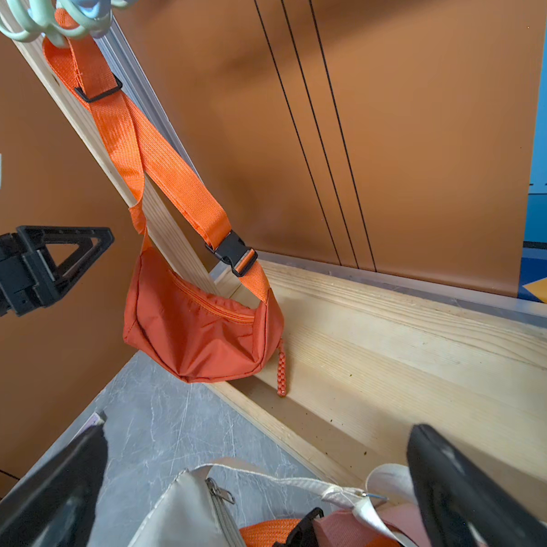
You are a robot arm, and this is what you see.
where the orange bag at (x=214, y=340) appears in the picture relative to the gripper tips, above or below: Above
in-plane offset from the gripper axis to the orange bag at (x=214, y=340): Left 0.068 metres, down 0.205 metres
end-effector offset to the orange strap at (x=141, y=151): Left 0.136 metres, up 0.042 metres, forward 0.303 metres
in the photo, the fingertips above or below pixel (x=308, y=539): Above
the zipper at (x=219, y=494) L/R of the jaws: Left
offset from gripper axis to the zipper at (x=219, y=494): Left 0.029 metres, down 0.155 metres
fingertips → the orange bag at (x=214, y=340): 0.368 metres
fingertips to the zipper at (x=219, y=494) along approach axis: 0.070 metres
